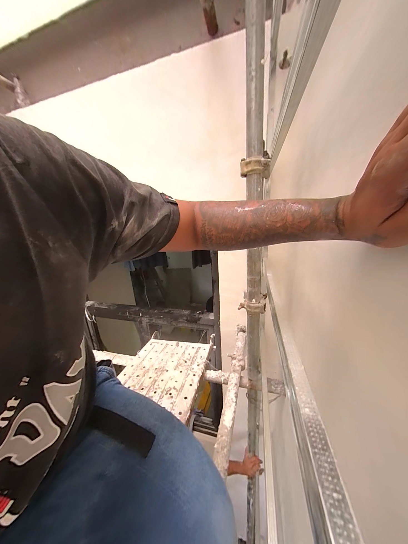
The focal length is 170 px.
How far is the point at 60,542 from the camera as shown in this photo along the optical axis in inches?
7.99

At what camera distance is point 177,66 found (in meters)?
0.720

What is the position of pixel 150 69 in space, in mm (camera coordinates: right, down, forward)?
(-235, -897, 766)

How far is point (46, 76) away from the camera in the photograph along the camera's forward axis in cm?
105.5

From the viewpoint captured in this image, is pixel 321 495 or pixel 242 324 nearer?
pixel 321 495

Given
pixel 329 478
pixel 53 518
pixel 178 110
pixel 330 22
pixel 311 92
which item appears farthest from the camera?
pixel 178 110

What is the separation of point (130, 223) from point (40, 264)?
9.9 centimetres

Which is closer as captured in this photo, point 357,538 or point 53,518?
point 357,538

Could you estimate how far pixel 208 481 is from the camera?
27.8 cm

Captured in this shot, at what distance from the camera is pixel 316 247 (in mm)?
463

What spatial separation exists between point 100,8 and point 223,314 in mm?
1602

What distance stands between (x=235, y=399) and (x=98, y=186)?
31.49 inches

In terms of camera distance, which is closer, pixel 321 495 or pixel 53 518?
pixel 321 495

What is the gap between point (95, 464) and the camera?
0.258 m

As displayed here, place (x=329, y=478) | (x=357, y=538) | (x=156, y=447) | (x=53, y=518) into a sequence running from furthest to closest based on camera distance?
(x=156, y=447)
(x=53, y=518)
(x=329, y=478)
(x=357, y=538)

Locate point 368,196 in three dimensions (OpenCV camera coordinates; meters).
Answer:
(0.142, -0.065, 0.149)

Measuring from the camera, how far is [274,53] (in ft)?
1.993

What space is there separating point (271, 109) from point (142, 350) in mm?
1296

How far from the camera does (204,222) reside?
28.8cm

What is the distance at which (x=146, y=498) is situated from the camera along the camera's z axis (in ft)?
0.800

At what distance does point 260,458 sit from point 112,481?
46.49 inches

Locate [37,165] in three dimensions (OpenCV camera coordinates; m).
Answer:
(-0.140, -0.089, 0.145)

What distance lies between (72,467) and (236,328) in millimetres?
863
